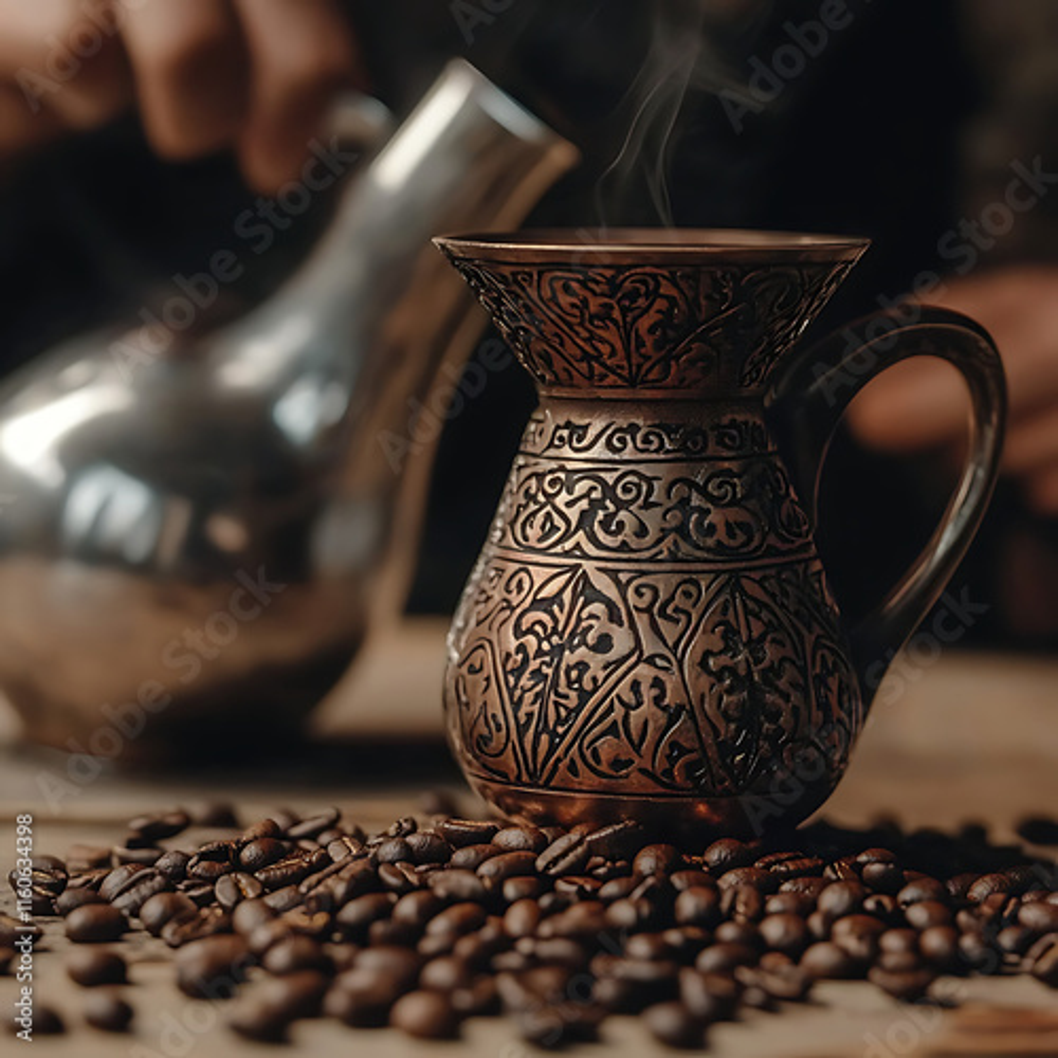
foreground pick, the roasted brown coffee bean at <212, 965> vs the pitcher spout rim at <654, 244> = the roasted brown coffee bean
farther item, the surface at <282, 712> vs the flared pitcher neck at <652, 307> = the surface at <282, 712>
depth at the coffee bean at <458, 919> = 43.7 centimeters
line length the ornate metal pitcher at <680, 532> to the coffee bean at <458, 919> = 8.1 centimeters
